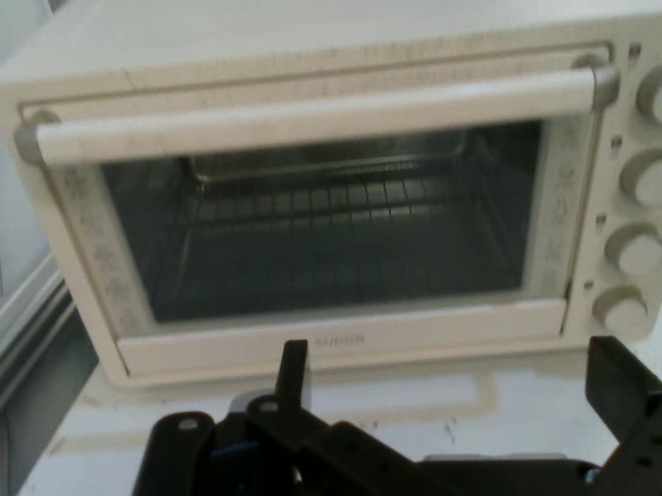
Point to a long handle, then give the depth in centimeters. Not visible? Then just say absent. (311, 109), 39.3 cm
How far does the camera sit from point (397, 355)? approx. 52.8 cm
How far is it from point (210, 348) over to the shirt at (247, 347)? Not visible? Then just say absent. absent
